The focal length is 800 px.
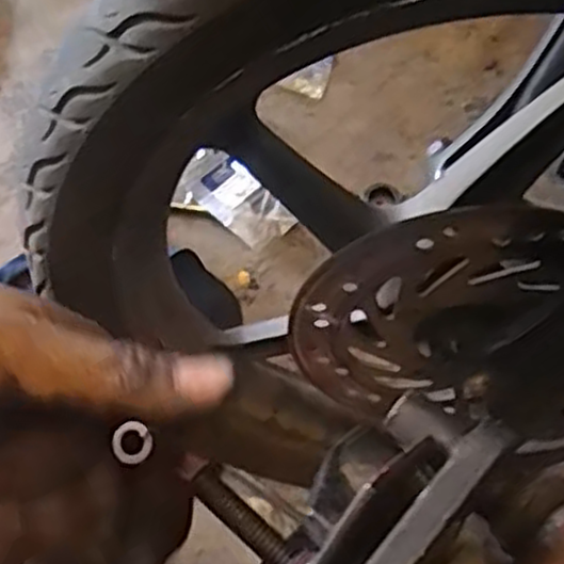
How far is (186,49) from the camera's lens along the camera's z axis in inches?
12.41

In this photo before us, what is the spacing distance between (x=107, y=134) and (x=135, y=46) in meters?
0.05

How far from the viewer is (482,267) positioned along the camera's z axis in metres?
0.39

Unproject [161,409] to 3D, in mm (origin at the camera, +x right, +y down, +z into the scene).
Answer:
(-30, 31, 197)

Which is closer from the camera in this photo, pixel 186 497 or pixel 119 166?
pixel 186 497

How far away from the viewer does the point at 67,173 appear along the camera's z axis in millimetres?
367

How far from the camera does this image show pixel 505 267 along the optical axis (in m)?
0.39

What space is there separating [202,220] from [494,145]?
41.0 cm

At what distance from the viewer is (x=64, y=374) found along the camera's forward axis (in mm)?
191

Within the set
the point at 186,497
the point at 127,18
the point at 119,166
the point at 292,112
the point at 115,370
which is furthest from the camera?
the point at 292,112

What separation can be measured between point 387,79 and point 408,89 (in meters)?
0.02

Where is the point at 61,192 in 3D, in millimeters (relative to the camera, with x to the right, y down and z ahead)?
(-105, -43, 376)

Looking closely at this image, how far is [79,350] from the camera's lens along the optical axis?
0.634 feet

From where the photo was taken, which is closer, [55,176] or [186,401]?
[186,401]

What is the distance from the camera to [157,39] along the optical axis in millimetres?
313

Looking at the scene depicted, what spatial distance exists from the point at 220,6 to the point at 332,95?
1.709 feet

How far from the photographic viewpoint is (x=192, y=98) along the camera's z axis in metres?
0.34

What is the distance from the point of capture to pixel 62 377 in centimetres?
19.1

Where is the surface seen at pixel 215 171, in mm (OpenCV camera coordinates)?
(-65, -109, 780)

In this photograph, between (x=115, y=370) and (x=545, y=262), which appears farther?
(x=545, y=262)

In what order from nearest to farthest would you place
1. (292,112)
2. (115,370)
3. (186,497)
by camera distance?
(115,370) < (186,497) < (292,112)

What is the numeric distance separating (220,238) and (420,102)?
0.25 m

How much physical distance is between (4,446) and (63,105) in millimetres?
171
